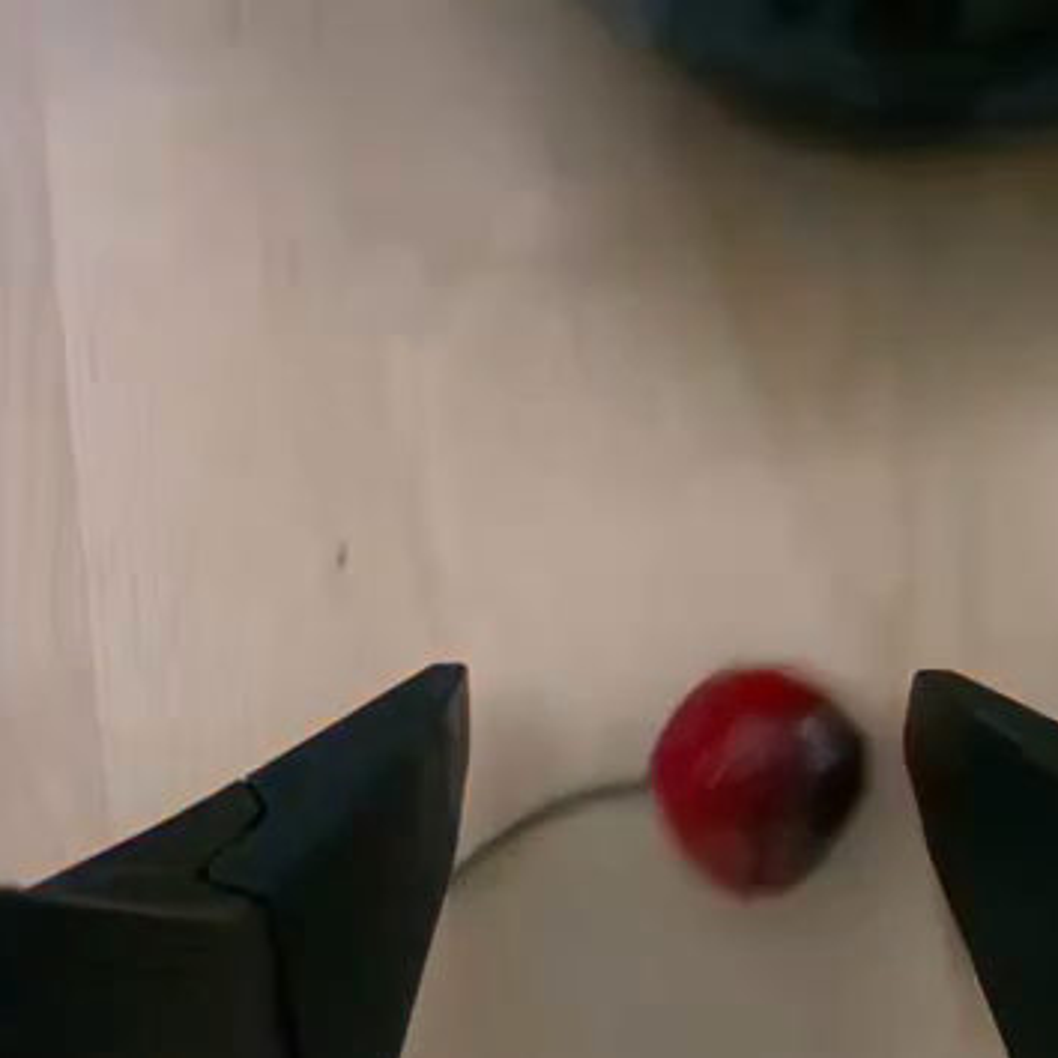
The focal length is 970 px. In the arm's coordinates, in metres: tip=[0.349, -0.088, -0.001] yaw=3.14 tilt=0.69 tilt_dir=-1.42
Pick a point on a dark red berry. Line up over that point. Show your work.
Dark red berry: pixel (751, 781)
Where the gripper would land: (692, 727)
Offset right in the image ≈ 0.007 m
Offset up in the image ≈ -0.007 m
Image right, in the arm's axes = (cos(yaw), sin(yaw)) = (cos(3.14), sin(3.14)) = (-1.000, 0.002)
Image up, in the arm's axes = (-sin(yaw), cos(yaw)) = (-0.002, -1.000)
Move = offset right · image right + offset up · image up = 0.007 · (-1.000, 0.002) + (-0.007) · (-0.002, -1.000) = (-0.007, 0.007) m
Target = tip + move = (0.349, -0.088) + (-0.007, 0.007) = (0.342, -0.081) m
Length of the move = √((-0.007)² + 0.007²) = 0.010 m
Lined up before moving (within 0.02 m)? 0.010 < 0.02, so yes
